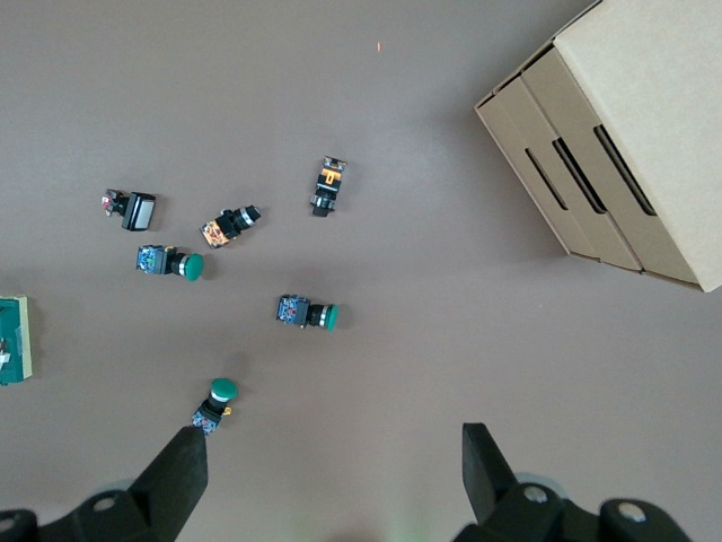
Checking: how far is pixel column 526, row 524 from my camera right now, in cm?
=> 9.3 centimetres
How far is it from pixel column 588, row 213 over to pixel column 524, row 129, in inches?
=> 4.5 inches
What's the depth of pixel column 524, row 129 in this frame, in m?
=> 0.477 metres
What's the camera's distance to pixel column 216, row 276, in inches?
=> 24.2 inches
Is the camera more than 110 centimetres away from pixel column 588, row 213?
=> No
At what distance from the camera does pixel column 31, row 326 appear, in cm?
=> 62.8 centimetres
